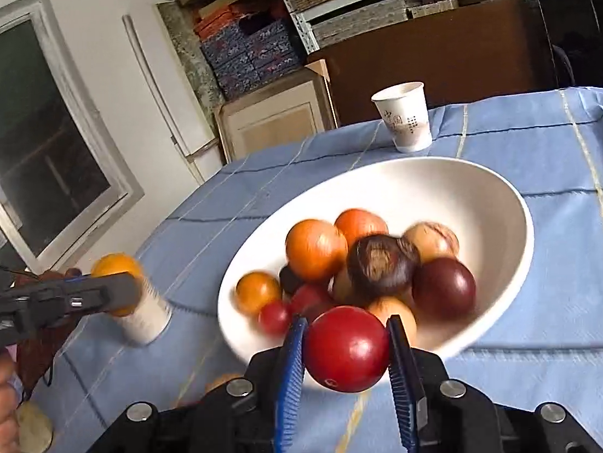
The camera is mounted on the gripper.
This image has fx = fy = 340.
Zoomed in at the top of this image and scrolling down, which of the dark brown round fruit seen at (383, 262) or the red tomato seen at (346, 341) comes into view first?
The dark brown round fruit.
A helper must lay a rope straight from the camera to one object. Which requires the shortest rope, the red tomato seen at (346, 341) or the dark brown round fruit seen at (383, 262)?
The red tomato.
